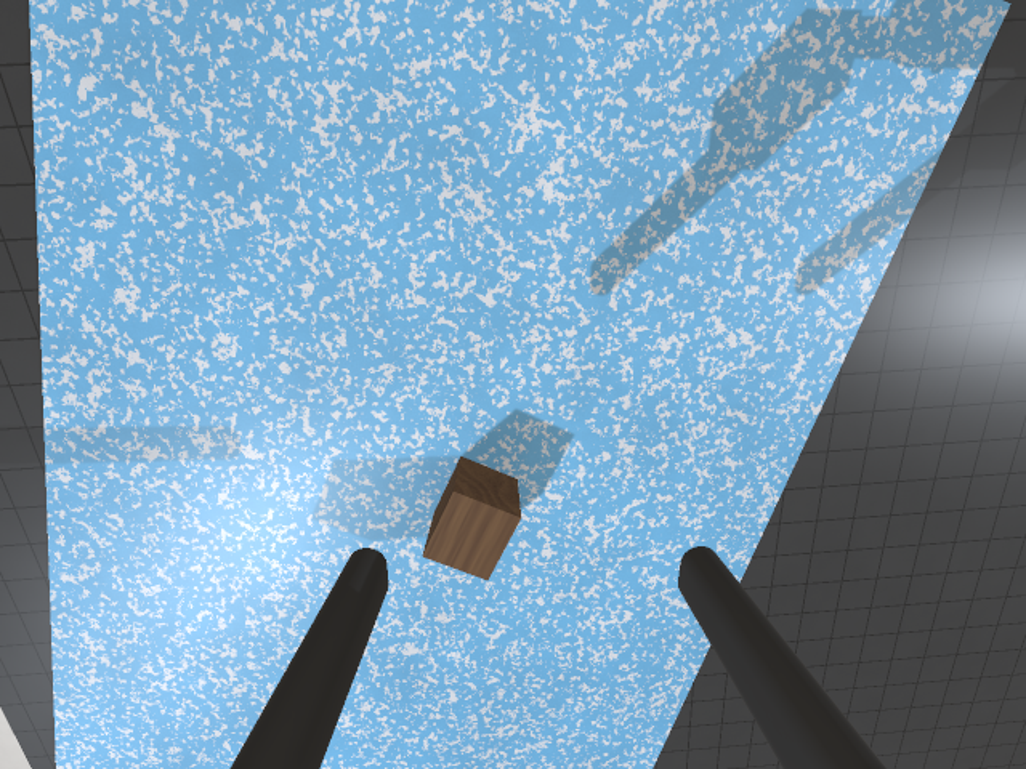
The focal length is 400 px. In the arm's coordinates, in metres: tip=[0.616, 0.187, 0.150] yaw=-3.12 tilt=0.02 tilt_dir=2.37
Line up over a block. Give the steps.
Block: at (473, 519)
Going straight down, the gripper lands at: (516, 432)
Offset right in the image ≈ -0.023 m
Offset up in the image ≈ -0.031 m
Image right, in the arm's axes = (cos(yaw), sin(yaw)) = (cos(-3.12), sin(-3.12)) = (-1.000, -0.022)
Image up, in the arm's axes = (-sin(yaw), cos(yaw)) = (0.022, -1.000)
Move = offset right × image right + offset up × image up = -0.023 × (-1.000, -0.022) + (-0.031) × (0.022, -1.000) = (0.022, 0.032) m
Target = tip + move = (0.616, 0.187) + (0.022, 0.032) = (0.638, 0.219) m
Length of the move = √(0.022² + 0.032²) = 0.039 m
Lined up already (within 0.02 m)? 0.039 ≥ 0.02, so no
